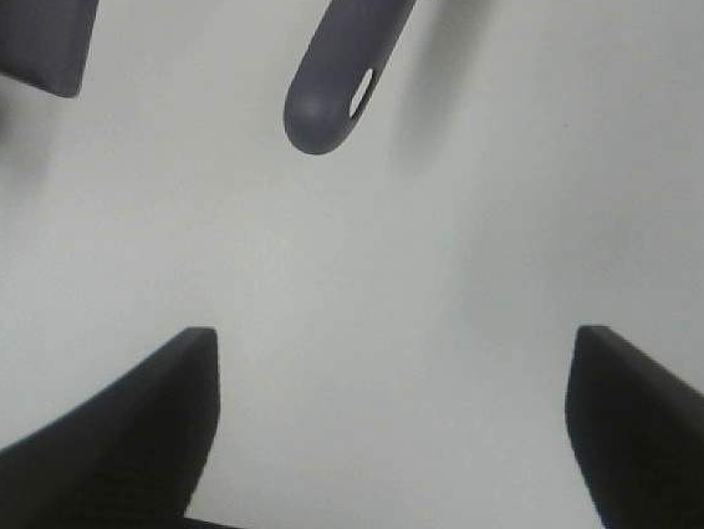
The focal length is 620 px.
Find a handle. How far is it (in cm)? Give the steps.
Position in the image: (366, 15)
Edge pixels: (324, 17), (392, 49)
Apparent span = √((392 − 324)² + (49 − 17)²) = 75 px
Real span ≈ 2.9 cm
Depth = focal length × real span ÷ apparent span = 620 × 2.9 ÷ 75 = 24.0 cm
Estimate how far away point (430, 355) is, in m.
0.352
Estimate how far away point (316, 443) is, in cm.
35.3
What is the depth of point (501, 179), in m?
0.356
